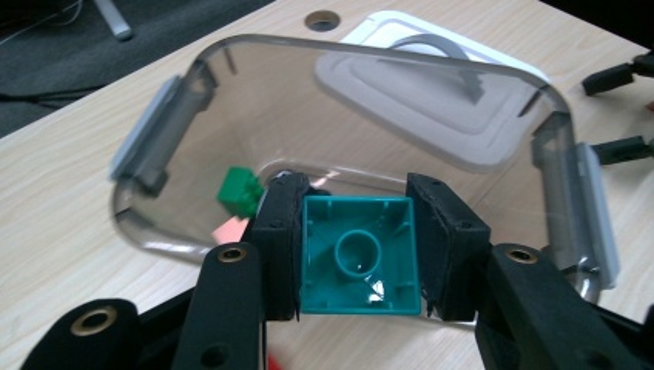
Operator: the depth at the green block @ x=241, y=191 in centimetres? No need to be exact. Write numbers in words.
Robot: Twenty-six centimetres
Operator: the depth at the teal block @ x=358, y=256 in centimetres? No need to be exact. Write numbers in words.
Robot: Nine centimetres
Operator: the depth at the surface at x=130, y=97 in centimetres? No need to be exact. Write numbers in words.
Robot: Thirty-nine centimetres
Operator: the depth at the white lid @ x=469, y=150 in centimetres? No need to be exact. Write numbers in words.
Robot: Thirty centimetres
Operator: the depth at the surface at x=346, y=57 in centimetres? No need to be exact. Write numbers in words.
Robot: Twenty-three centimetres
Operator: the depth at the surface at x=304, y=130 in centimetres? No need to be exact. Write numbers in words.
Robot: Thirty-one centimetres
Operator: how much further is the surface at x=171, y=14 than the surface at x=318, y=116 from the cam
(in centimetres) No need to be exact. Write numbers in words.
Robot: One hundred twenty-six centimetres
